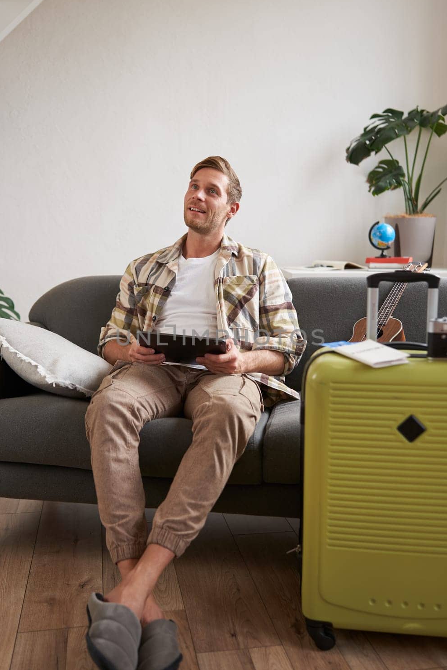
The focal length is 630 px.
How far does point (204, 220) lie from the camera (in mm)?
2072

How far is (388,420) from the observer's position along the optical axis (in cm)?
132

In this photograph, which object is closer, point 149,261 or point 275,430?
point 275,430

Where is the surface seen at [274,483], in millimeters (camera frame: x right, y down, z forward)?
(142, 412, 1743)

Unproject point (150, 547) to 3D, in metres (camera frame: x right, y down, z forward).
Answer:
(-0.16, 0.47, 1.39)

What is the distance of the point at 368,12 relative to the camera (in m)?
3.28

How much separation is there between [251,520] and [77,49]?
8.03ft

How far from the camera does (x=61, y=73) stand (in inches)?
124

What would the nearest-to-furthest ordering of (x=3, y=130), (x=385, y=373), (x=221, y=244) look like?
(x=385, y=373)
(x=221, y=244)
(x=3, y=130)

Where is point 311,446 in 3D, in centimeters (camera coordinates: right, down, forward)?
(19, 24, 136)

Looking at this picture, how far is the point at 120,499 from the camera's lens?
1.48 meters

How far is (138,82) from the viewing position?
3198 mm

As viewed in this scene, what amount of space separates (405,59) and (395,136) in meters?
0.66

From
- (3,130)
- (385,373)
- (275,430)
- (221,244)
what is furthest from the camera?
(3,130)

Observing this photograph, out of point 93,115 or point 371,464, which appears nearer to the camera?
point 371,464

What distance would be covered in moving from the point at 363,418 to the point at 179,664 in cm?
61

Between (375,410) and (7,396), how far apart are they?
49.8 inches

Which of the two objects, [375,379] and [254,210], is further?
[254,210]

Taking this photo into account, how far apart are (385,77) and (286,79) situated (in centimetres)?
53

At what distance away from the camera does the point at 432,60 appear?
3.32 metres

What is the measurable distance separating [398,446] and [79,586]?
920 mm

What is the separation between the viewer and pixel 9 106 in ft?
10.3

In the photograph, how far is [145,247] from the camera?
329 centimetres
